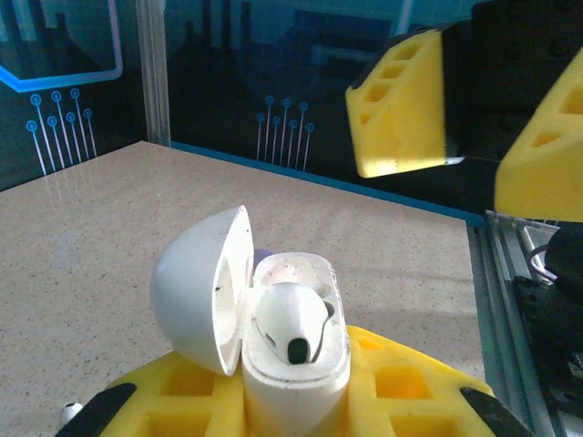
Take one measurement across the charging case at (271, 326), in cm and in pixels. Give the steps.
Physical size ≈ 4.4 cm
Endpoints: (184, 232), (343, 405)
Size in the image = √((343 - 184)² + (405 - 232)²) = 235 px
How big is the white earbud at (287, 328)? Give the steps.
Physical size ≈ 1.4 cm
Endpoints: (278, 356), (303, 285)
Size in the image = √((303 - 278)² + (356 - 285)²) = 75 px
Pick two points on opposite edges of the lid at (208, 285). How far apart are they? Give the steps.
Physical size ≈ 1.8 cm
Endpoints: (152, 277), (241, 291)
Size in the image = √((241 - 152)² + (291 - 277)²) = 90 px
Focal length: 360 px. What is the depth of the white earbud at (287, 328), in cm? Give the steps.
Depth = focal length · physical size / size in the image = 360 · 1.4 / 75 = 6.7 cm
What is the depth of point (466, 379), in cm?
6.3
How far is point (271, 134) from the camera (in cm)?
75.7
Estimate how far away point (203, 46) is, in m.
0.727
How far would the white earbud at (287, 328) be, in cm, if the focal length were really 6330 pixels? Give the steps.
Depth = focal length · physical size / size in the image = 6330 · 1.4 / 75 = 118.2 cm
